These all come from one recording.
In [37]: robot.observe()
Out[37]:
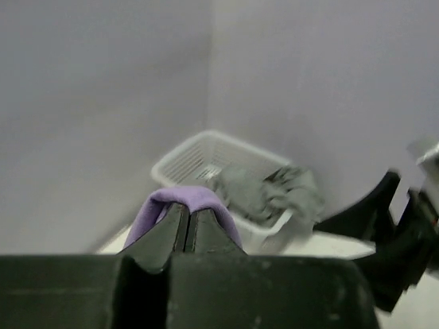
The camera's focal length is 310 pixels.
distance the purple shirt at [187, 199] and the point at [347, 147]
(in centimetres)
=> 69.7 cm
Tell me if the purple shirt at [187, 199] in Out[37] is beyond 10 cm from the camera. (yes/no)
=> yes
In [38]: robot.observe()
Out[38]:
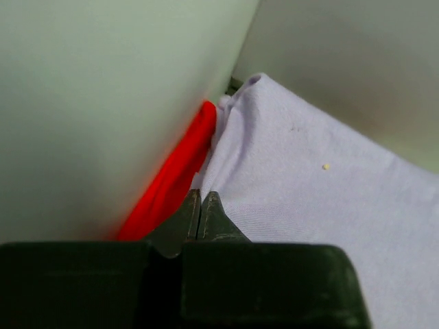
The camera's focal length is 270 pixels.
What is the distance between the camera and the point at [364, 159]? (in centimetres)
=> 23.1 cm
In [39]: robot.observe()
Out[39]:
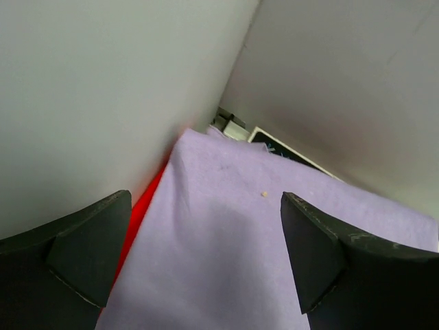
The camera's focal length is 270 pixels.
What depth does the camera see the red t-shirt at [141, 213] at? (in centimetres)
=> 20.6 cm
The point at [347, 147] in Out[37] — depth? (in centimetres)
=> 75.3 cm
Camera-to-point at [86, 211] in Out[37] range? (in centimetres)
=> 63.3 cm
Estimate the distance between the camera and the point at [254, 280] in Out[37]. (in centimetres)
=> 3.3 cm
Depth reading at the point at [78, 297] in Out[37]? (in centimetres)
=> 3.1 cm
